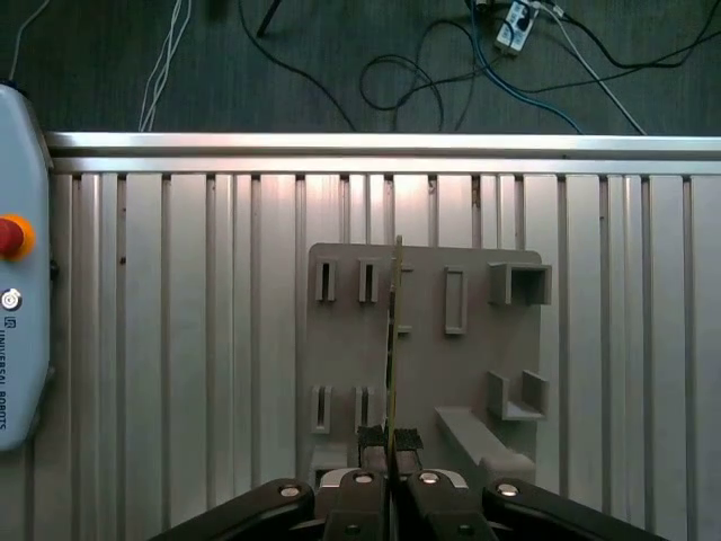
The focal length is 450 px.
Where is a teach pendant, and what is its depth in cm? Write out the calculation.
Pixel: (17, 317)
Edges: (25, 98), (25, 440)
Span in the image = 440 - 98 = 342 px
Actual span: about 28.0 cm
Distance = focal length * actual span / span in the image = 450 * 28.0 / 342 = 36.8 cm
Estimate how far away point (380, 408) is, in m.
0.379
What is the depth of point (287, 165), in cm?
39.8
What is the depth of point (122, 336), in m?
0.392
